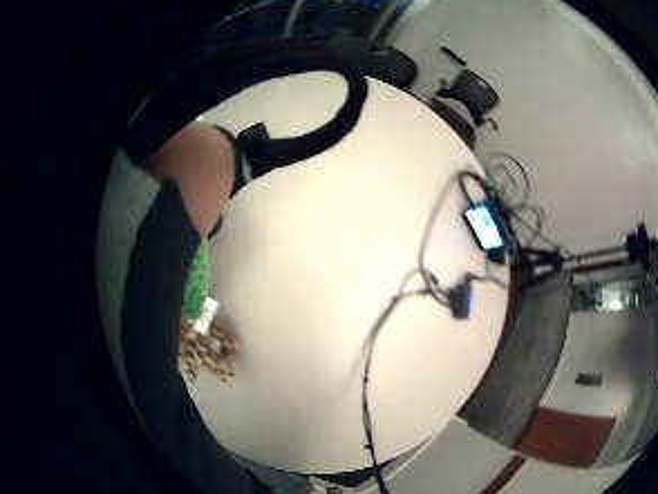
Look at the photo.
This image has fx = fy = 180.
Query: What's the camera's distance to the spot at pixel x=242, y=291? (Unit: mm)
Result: 297
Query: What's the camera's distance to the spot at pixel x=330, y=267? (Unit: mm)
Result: 325
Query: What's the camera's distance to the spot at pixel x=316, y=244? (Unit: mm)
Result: 331
